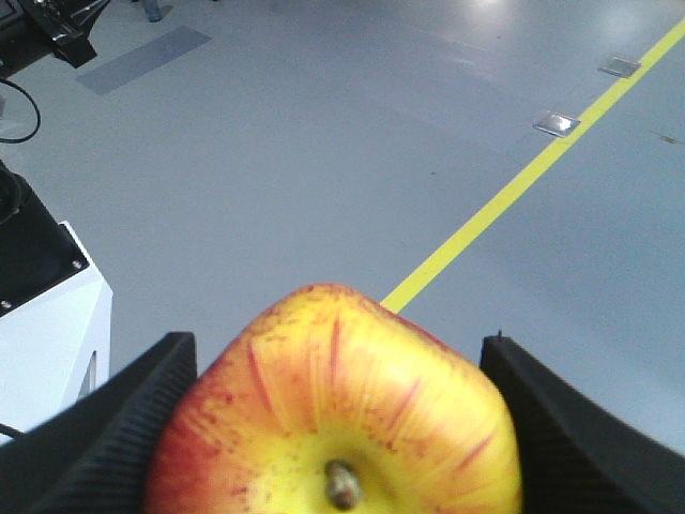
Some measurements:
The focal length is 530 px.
**Question:** Which lies at the greater depth: point (215, 322) or point (250, 53)?
**Answer:** point (250, 53)

**Question:** Compute the depth of point (74, 454) in camera coordinates.
**Answer:** 0.07 m

**Question:** Straight-line distance, point (74, 454) to point (250, 53)?
**Answer:** 2.55 m

**Question:** Compute the depth of point (632, 61) in camera coordinates.
**Answer:** 2.04 m

**Question:** What depth would a depth sensor at the camera report for point (410, 218)?
**Answer:** 1.60 m

**Question:** Point (410, 218) and point (632, 61): distance?
**Answer:** 1.18 m

